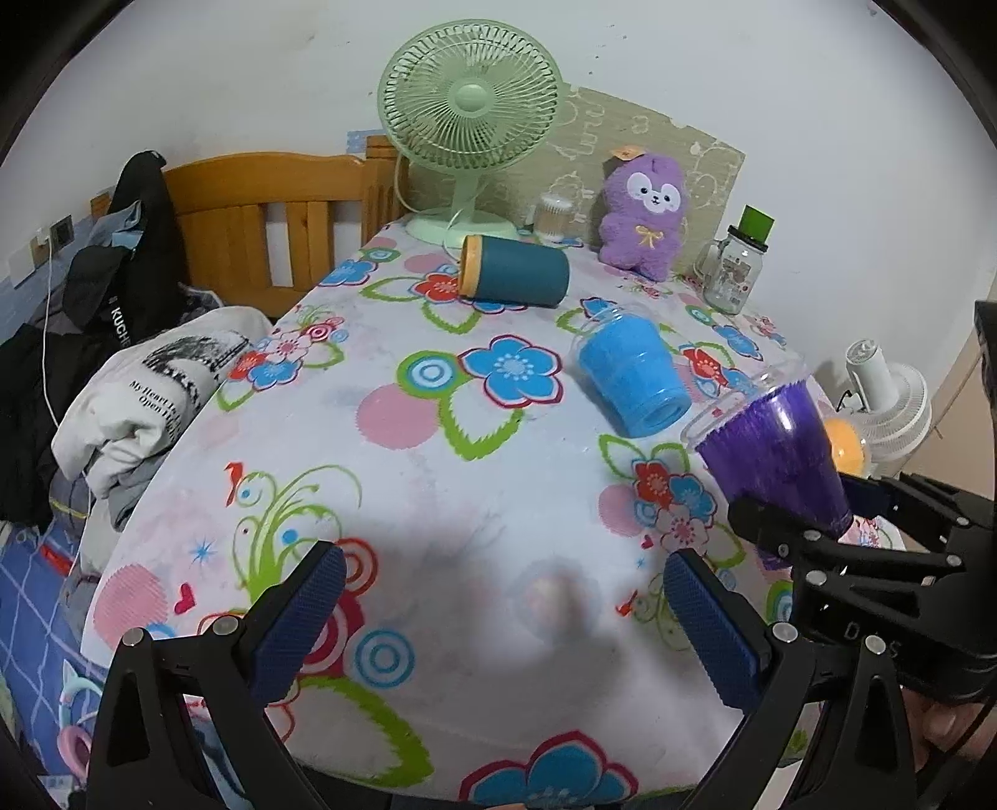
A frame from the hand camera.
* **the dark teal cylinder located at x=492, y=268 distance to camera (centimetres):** 34.2
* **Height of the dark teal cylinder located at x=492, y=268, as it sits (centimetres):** 5.8
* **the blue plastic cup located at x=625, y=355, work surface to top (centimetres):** 6.5
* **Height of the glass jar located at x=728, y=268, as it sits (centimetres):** 13.1
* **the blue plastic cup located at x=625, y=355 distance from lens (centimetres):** 25.3
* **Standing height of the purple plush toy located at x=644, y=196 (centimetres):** 18.2
